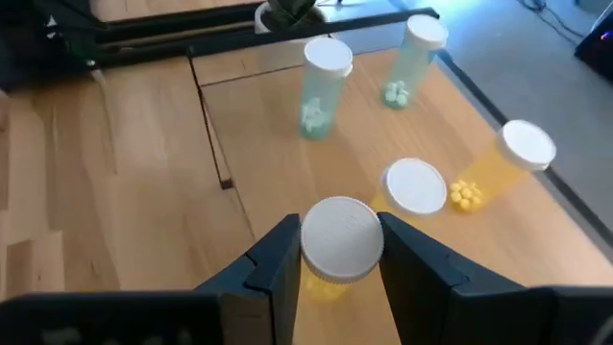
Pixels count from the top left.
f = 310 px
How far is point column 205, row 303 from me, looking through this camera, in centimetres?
3.6 centimetres or so.

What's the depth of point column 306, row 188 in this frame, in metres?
Maybe 0.191 metres.

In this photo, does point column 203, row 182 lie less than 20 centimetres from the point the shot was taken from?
No

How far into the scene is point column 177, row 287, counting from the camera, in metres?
Somewhere near 0.290 metres.

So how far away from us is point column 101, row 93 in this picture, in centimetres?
Its depth is about 39.8 centimetres.

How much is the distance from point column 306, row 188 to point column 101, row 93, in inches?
Close to 13.8 inches.

